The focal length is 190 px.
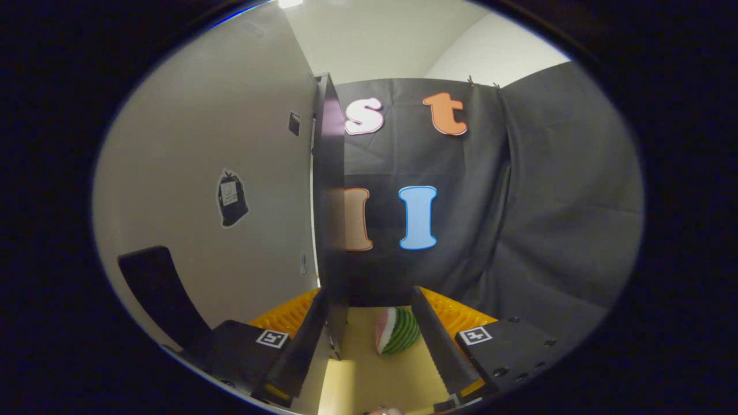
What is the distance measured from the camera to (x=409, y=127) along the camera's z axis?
2.467 feet

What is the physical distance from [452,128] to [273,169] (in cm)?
80.0

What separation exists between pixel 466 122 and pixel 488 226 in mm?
571

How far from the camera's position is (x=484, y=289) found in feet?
2.58

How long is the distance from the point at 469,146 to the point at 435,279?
74.2cm

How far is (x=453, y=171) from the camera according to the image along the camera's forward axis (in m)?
0.76

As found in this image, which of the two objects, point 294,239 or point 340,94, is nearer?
point 294,239

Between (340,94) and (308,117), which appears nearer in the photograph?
(308,117)

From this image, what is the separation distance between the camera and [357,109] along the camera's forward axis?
76.4 cm

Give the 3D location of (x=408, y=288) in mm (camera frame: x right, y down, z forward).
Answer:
(171, 417, 860)

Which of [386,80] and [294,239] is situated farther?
[386,80]

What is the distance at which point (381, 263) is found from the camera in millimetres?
861

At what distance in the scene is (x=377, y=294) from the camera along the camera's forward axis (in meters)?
0.89

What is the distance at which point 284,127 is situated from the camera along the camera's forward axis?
22.9 cm

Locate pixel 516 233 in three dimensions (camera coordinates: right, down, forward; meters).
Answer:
(0.610, 0.089, 0.641)

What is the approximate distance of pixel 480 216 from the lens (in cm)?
73.7

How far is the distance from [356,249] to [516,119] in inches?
41.88
